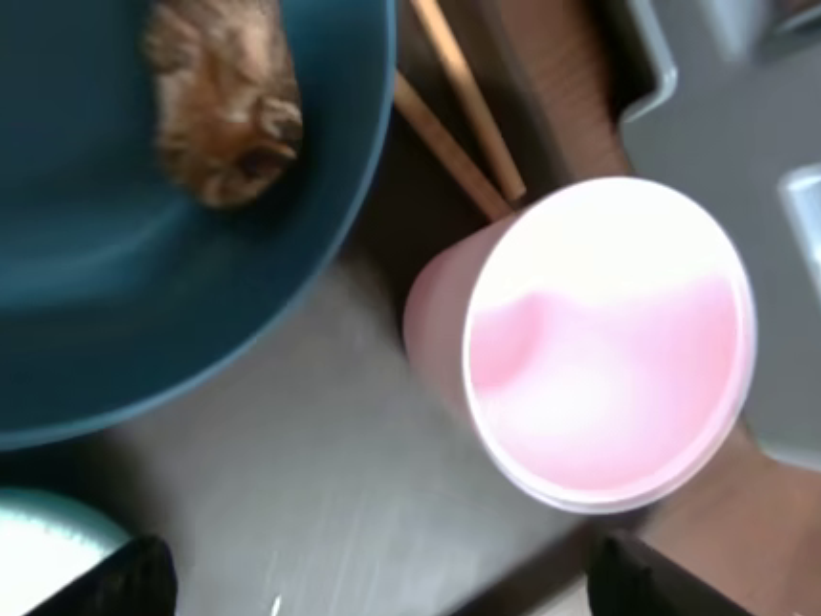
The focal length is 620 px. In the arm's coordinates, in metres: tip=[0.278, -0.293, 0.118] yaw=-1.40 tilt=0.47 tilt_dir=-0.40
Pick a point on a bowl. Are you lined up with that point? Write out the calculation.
Bowl: at (16, 289)
Where the gripper would land: (286, 422)
Offset right in the image ≈ -0.081 m
Offset up in the image ≈ 0.043 m
Image right, in the arm's axes = (cos(yaw), sin(yaw)) = (cos(-1.40), sin(-1.40)) = (0.170, -0.985)
Image up, in the arm's axes = (-sin(yaw), cos(yaw)) = (0.985, 0.170)
Move = offset right × image right + offset up × image up = -0.081 × (0.170, -0.985) + 0.043 × (0.985, 0.170) = (0.029, 0.087) m
Goal = tip + move = (0.278, -0.293) + (0.029, 0.087) = (0.307, -0.206) m
Distance to move = √(0.029² + 0.087²) = 0.092 m
Lined up (within 0.02 m)? 0.092 ≥ 0.02, so no
